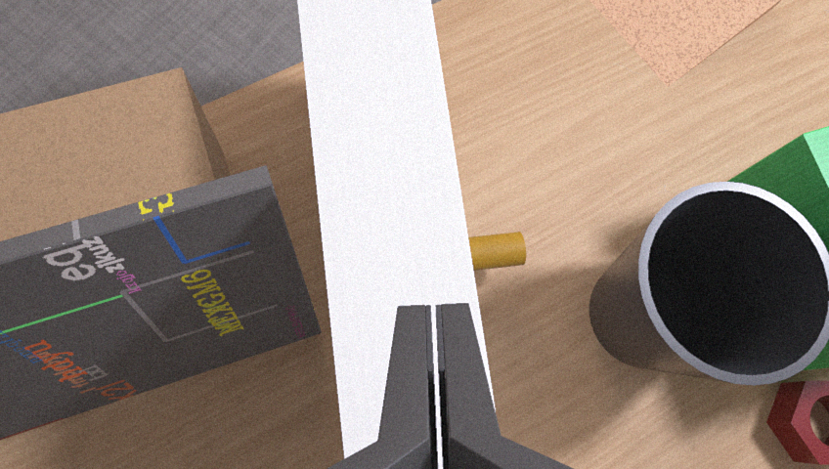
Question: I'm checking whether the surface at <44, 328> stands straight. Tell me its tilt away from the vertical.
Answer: 16°

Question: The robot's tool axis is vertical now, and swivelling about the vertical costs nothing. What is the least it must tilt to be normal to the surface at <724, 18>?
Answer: 9°

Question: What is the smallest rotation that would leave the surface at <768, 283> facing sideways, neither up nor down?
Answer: 8°

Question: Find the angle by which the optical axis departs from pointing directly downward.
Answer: 16°

